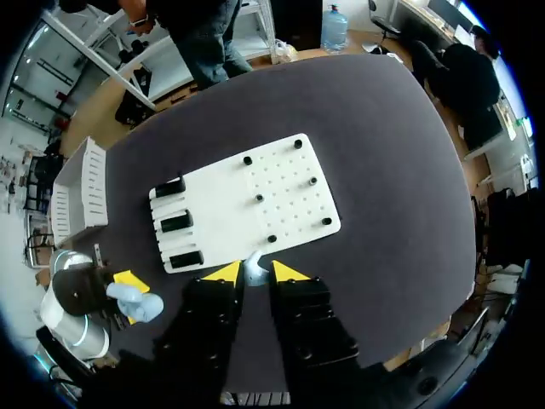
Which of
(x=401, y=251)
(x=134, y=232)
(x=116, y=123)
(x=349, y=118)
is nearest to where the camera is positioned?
(x=401, y=251)

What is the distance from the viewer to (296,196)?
25.5 cm

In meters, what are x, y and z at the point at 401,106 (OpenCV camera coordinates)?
(0.289, -0.190, 0.252)

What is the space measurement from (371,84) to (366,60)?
0.307 ft

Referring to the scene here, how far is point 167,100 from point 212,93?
1.34 metres

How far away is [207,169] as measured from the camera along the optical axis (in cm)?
28.0

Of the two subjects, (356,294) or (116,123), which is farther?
(116,123)

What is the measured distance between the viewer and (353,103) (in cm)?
26.7

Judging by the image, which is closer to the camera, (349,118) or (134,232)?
(349,118)

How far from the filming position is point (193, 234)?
268 millimetres

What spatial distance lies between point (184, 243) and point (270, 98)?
0.959ft

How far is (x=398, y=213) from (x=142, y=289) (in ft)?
1.21

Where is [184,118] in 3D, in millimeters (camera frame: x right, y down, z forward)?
(-157, -161, 315)

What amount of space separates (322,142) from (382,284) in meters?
0.25

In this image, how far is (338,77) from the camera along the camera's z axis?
0.28 m

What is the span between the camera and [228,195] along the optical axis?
26.9 centimetres

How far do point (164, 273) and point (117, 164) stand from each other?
29.4cm

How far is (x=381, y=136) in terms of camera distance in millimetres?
251

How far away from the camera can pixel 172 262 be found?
9.56 inches

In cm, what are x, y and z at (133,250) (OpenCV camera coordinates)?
(-26.7, 10.6, 29.3)

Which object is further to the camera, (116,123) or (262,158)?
(116,123)

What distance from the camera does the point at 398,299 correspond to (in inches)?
8.20

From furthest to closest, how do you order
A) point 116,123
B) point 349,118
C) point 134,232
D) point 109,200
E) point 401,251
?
1. point 116,123
2. point 109,200
3. point 134,232
4. point 349,118
5. point 401,251
